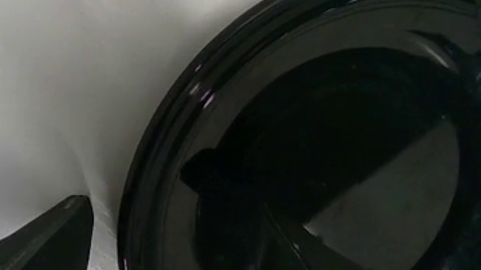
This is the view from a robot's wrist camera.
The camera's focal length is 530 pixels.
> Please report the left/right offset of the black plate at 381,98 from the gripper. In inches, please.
right 2.5 in
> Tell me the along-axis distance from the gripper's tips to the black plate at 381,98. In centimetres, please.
around 3.3 cm
